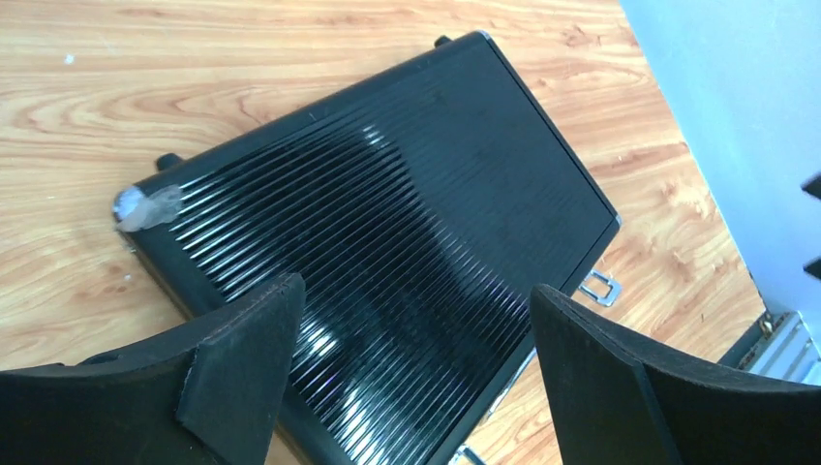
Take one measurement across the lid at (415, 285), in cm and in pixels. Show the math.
Actual size ≈ 19.9 cm
Endpoints: (290, 114), (497, 396)
Size in the image = √((497 − 290)² + (396 − 114)²) = 350 px
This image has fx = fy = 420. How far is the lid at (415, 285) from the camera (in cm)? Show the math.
Distance from the camera = focal length × actual size ÷ size in the image = 420 × 19.9 ÷ 350 = 23.9 cm
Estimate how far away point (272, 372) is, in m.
0.120
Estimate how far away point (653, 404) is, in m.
0.071
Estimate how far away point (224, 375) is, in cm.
9.0
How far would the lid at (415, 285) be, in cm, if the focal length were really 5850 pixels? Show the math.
Distance from the camera = focal length × actual size ÷ size in the image = 5850 × 19.9 ÷ 350 = 332.6 cm
